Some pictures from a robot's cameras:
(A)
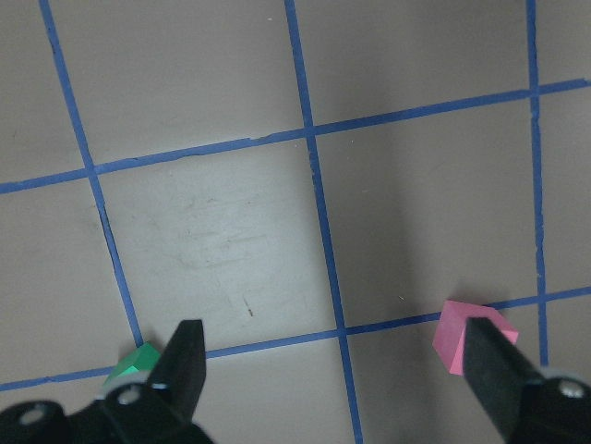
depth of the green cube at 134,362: 18.7 inches
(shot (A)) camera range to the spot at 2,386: 20.7 inches
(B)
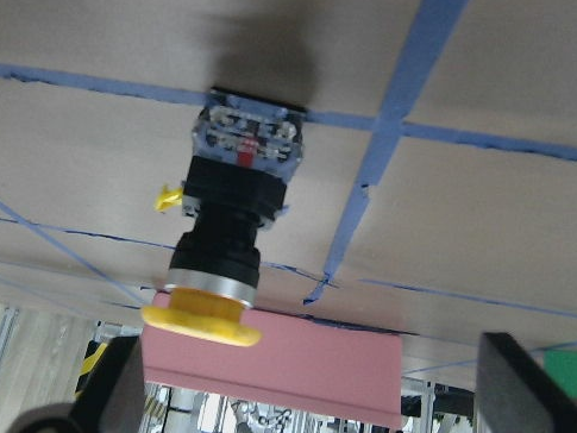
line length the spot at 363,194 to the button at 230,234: 3.6 inches
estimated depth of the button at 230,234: 6.9 inches
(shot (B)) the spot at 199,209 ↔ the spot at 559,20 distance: 4.5 inches
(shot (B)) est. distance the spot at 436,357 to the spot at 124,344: 29.0 inches
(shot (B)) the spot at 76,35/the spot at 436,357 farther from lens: the spot at 436,357
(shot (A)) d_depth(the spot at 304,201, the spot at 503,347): 14.0 inches
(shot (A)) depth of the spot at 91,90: 17.5 inches
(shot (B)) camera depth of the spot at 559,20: 5.0 inches
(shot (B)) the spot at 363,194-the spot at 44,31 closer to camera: the spot at 44,31
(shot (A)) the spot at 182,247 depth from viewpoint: 19.2 inches
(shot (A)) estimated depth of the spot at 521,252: 19.4 inches
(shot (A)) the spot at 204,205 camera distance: 18.7 inches
